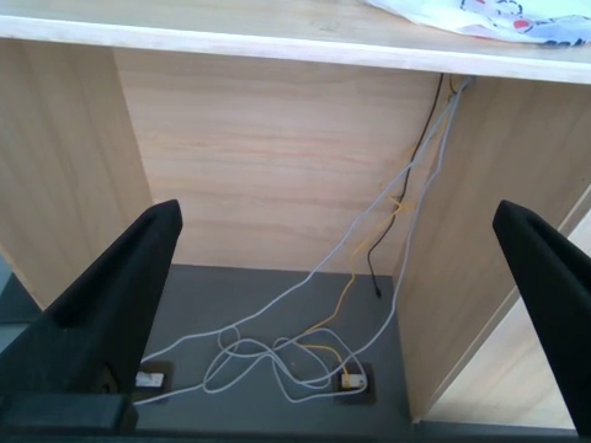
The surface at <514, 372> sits 80.7 centimetres from the camera.
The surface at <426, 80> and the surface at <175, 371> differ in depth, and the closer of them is the surface at <426, 80>.
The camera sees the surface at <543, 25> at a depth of 38.2 centimetres.
